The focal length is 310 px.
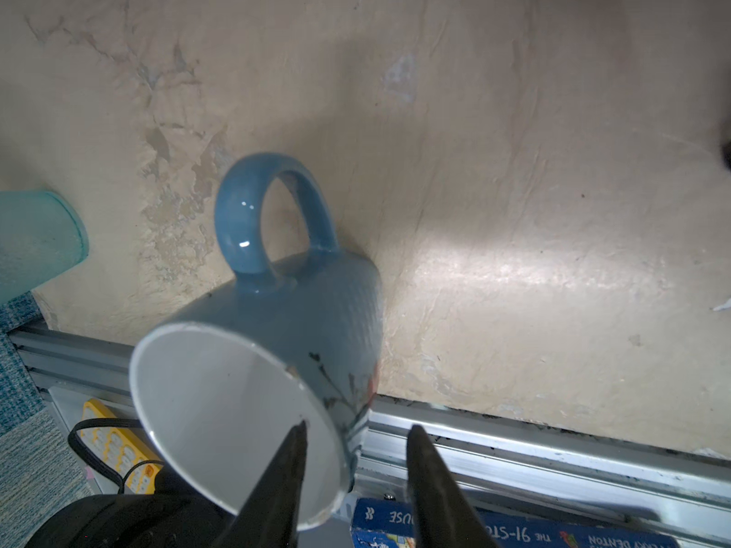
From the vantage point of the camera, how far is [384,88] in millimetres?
146

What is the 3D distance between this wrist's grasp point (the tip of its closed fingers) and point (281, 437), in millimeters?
62

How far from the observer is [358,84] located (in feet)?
0.49

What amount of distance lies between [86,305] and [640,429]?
1.398 ft

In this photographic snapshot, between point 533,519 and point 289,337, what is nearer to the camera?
point 289,337

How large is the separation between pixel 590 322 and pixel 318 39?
0.612 feet

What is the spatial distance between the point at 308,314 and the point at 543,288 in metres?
0.12

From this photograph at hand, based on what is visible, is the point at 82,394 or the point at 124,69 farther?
the point at 82,394

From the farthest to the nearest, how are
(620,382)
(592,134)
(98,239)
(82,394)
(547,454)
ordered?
(82,394), (98,239), (547,454), (620,382), (592,134)

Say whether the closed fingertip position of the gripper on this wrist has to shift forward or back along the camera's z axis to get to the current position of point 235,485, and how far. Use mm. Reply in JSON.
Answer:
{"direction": "forward", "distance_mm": 28}

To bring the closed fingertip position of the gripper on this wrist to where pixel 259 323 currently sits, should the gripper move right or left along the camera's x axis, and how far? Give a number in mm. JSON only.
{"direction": "left", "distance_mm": 29}

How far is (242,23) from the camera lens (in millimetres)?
153

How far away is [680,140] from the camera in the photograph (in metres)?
0.12

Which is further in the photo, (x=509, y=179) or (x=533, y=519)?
(x=533, y=519)

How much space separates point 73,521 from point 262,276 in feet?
0.64

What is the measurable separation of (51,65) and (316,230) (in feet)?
0.72

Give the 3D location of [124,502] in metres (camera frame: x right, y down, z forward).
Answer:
(-0.142, 0.125, 0.178)

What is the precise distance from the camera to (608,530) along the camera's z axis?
190 mm

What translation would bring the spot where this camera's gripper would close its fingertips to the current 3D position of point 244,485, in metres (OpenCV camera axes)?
(-0.048, 0.031, 0.029)

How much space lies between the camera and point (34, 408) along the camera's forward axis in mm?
377

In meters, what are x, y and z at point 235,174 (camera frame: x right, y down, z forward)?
(-0.040, -0.029, 0.094)

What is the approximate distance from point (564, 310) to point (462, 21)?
0.13 meters

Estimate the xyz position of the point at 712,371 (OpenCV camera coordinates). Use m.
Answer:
(0.164, 0.043, 0.150)

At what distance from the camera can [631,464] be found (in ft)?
0.59

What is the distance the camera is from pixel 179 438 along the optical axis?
0.395 ft

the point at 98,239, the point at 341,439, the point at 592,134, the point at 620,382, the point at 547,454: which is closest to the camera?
the point at 341,439

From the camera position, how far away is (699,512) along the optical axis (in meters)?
0.18
